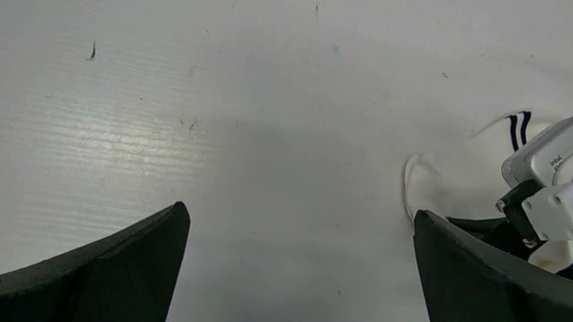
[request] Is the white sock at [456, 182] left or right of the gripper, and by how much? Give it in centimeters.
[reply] 12.6 cm right, roughly.
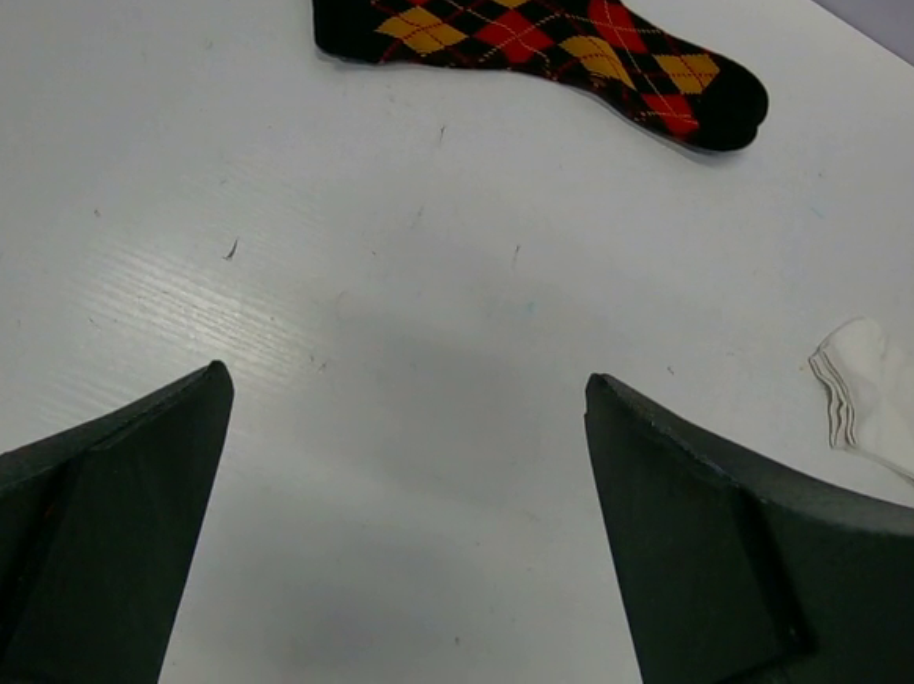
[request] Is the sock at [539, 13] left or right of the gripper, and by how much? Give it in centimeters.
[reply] 7.2 cm right, roughly.
